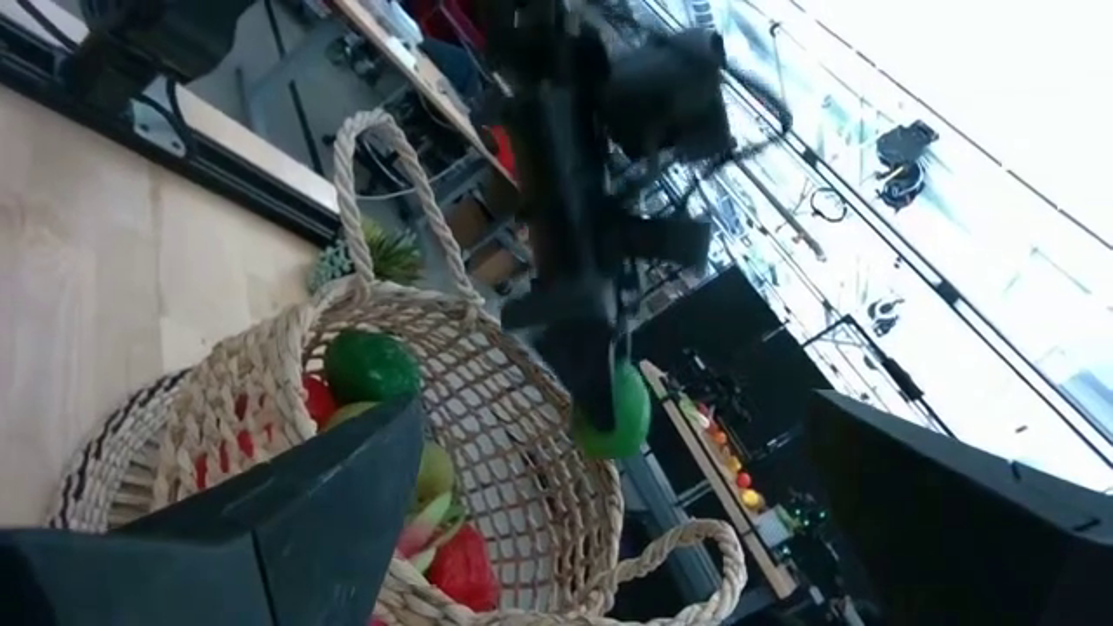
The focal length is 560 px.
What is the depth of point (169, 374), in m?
0.436
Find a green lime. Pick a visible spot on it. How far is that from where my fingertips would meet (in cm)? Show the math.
Where the fingertips would meet: at (613, 412), depth ≈ 10.9 cm
Green lime: at (373, 371), depth ≈ 44.9 cm
Ahead = object depth - fingertip depth = 44.9 - 10.9 = 34.0 cm
Right of the fingertips ≈ -15.9 cm
Down from the fingertips ≈ 2.5 cm
Distance = sqrt(ahead^2 + right^2 + down^2) = sqrt(34.0^2 + (-15.9)^2 + 2.5^2) = 37.6 cm
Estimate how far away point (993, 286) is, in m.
3.130
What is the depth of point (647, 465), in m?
2.721
